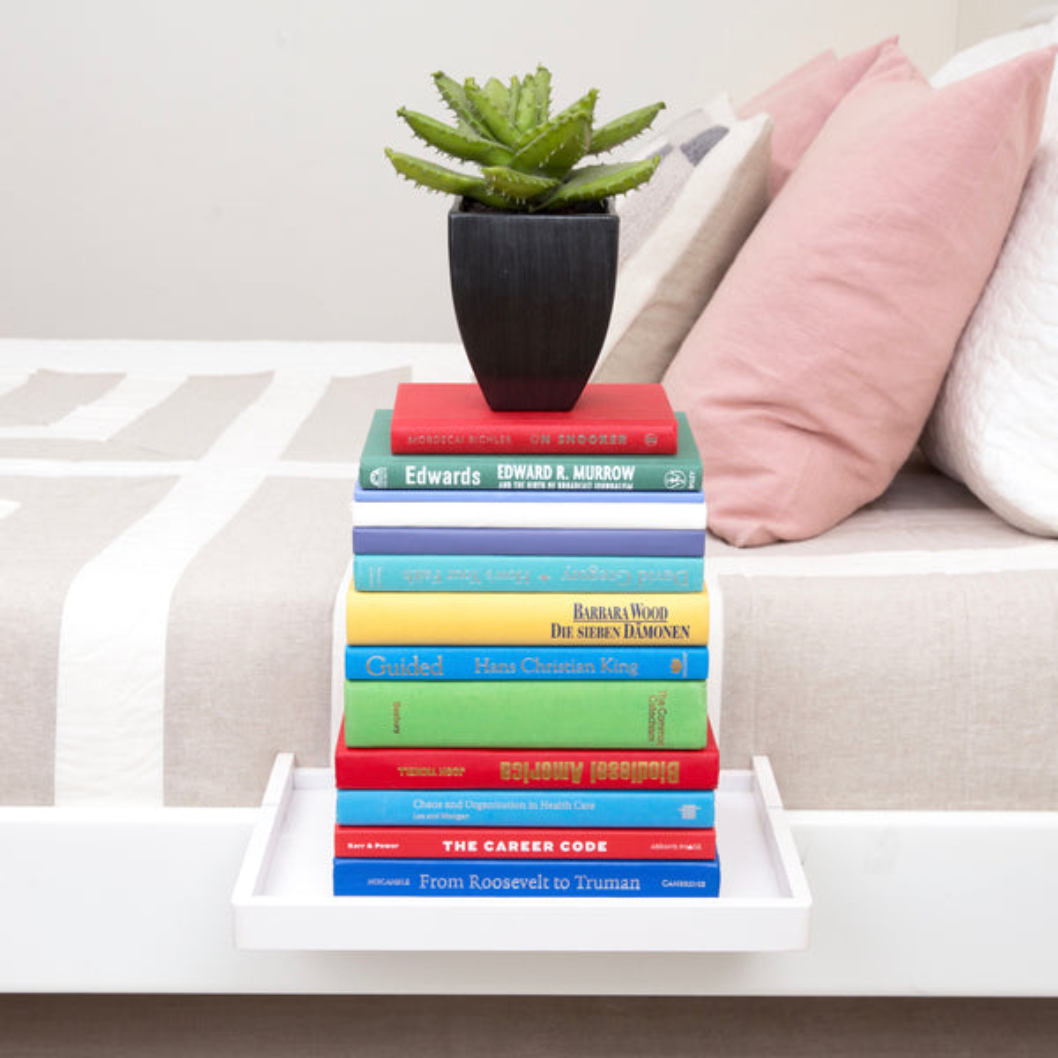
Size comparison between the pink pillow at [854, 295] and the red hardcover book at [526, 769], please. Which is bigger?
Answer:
pink pillow
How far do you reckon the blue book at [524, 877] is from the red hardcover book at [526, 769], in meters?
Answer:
0.07
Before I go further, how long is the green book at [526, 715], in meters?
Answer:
0.22
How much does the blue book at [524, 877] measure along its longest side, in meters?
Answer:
0.24
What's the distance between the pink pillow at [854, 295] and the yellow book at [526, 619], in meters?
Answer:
0.42
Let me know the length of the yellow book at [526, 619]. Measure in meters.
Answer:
0.22
